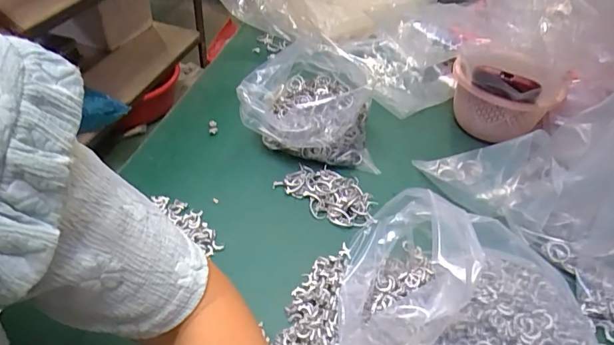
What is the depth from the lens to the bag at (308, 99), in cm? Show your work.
Edges: (237, 98), (371, 98)
Actual span across the line of sight ≈ 17.3 cm
Apparent span = 371 - 237 = 134 px
Focal length ≈ 430 px
Distance = focal length × actual span / apparent span = 430 × 17.3 / 134 = 55.5 cm
